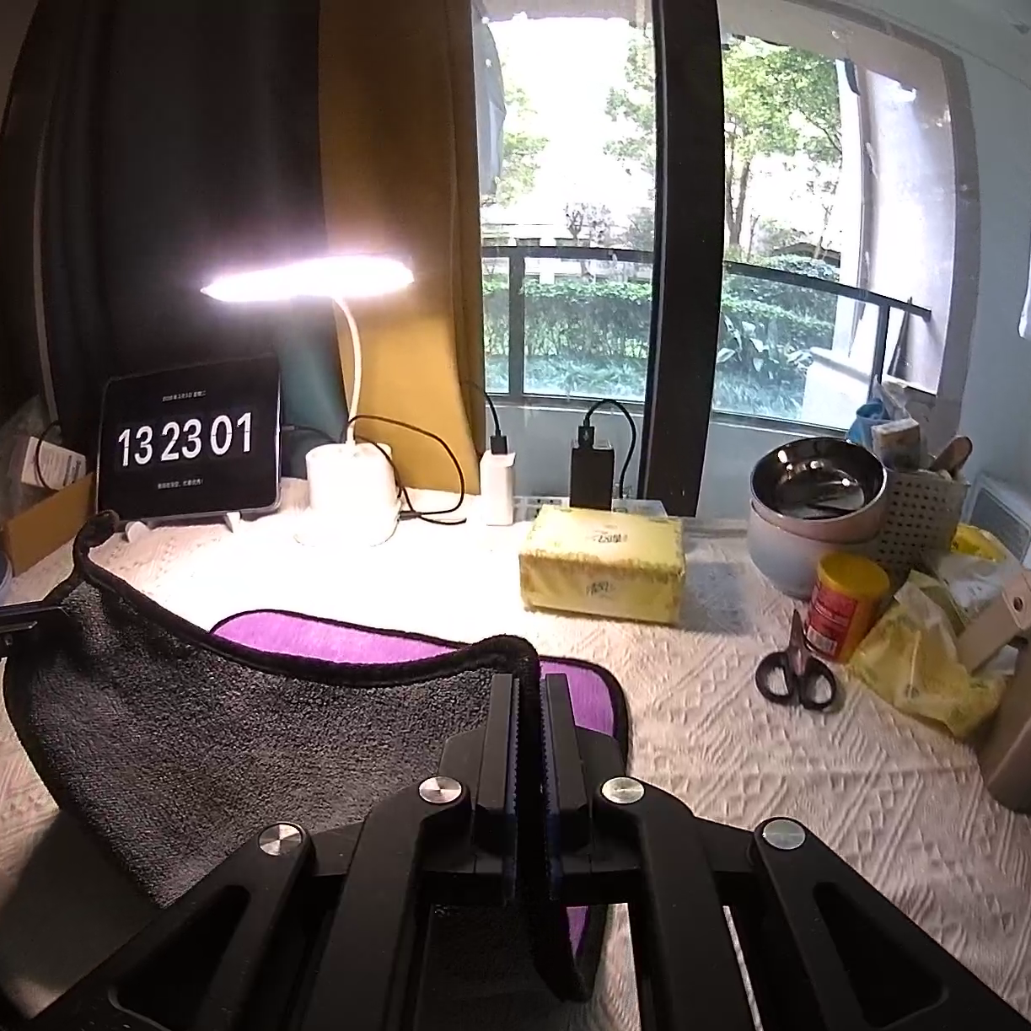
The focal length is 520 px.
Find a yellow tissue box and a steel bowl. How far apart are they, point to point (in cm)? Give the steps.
Yellow tissue box: at (582, 561), depth ≈ 36.6 cm
Steel bowl: at (820, 489), depth ≈ 38.8 cm
Gap in the image plane ≈ 21.8 cm
Depth gap = 38.8 - 36.6 = 2.2 cm
Distance = √(gap in the image plane² + depth gap²) = √(21.8² + 2.2²) = 21.9 cm
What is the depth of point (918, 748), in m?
0.24
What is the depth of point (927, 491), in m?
0.35
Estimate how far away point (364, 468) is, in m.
0.49
